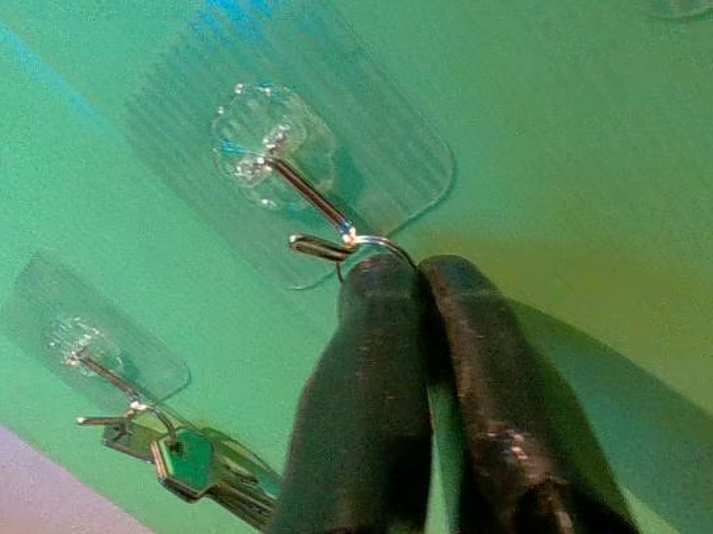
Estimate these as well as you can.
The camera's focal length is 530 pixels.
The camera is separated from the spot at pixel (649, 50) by 7.4 cm.
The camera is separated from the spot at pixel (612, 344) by 9.9 cm.
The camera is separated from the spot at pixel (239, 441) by 17.3 cm.
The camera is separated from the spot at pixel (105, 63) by 11.0 cm.
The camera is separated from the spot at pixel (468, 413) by 6.3 cm.
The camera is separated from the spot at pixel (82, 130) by 12.2 cm.
